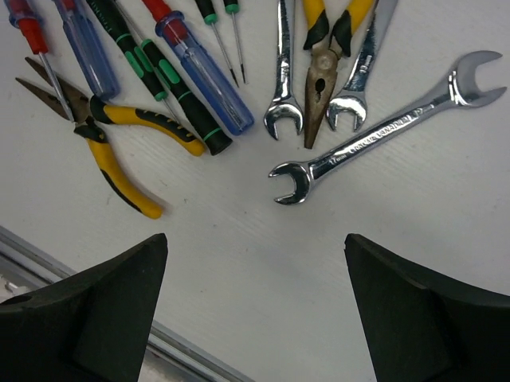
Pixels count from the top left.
Q: How far apart are the jaw tips and the matching screwdriver at x=24, y=19 (centimetres)?
A: 23.8 centimeters
Q: How far does the hand need to go straight ahead to be even with the silver wrench at x=349, y=99 (centimetres)?
A: 11.8 centimeters
Q: Is the silver wrench at x=349, y=99 left or right of the gripper, and by how much (centimetres)?
A: Right by 6.8 centimeters
Q: How far does the hand need to go straight ahead to be even with the blue handle at x=197, y=63 (centimetres)?
A: 12.8 centimeters
Q: Gripper needs to go left or right to reach the blue handle at x=197, y=63?
A: Left
